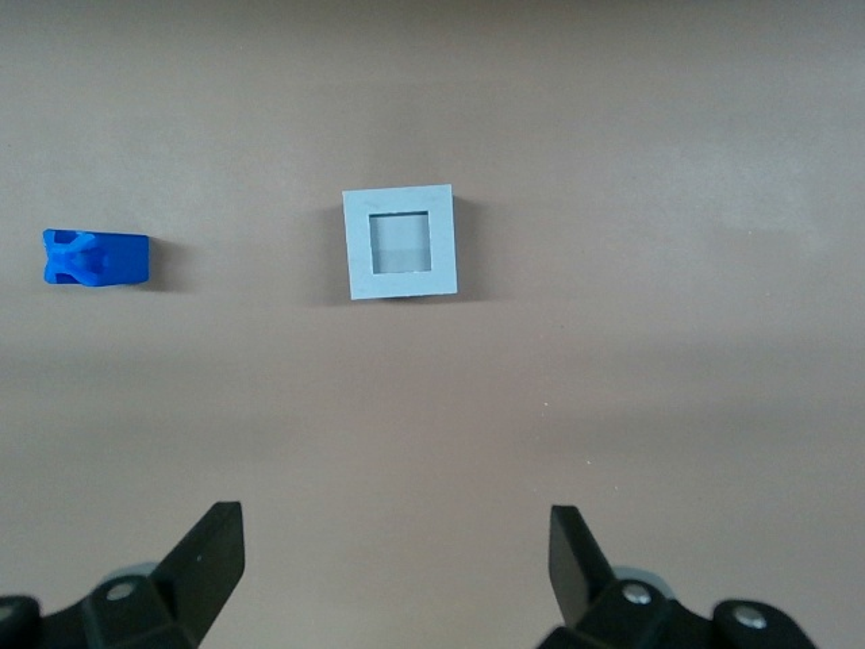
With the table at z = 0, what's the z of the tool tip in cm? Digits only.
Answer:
36.9
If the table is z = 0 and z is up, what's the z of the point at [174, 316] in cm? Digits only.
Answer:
0.0
